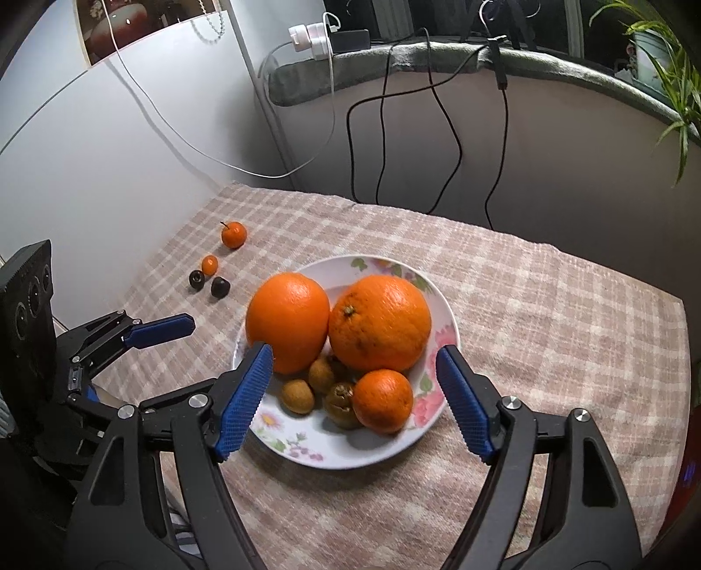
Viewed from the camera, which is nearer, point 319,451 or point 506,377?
point 319,451

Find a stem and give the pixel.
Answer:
(225,225)

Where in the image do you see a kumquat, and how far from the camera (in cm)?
(210,264), 32.2 cm

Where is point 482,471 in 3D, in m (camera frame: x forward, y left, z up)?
(0.132, -0.089, -0.132)

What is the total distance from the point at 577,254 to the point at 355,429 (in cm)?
42.4

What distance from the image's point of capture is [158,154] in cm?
35.8

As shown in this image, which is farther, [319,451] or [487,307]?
[487,307]

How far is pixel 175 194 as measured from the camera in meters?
0.417

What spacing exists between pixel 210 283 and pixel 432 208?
38.0 cm

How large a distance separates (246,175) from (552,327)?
0.608m

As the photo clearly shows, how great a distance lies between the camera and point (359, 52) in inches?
12.13

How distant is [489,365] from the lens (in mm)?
182

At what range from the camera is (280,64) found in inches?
17.53

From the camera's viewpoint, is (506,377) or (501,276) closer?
(506,377)

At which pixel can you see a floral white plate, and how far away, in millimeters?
(333, 452), 145 millimeters

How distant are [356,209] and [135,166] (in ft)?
1.314

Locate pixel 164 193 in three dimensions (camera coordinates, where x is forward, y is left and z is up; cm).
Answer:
(39.8, 34.9, 15.6)

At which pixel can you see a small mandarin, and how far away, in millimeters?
(384,400), 137 millimeters

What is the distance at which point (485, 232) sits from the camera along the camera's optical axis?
274mm

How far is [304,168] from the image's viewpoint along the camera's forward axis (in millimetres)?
580

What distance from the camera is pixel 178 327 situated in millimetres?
171
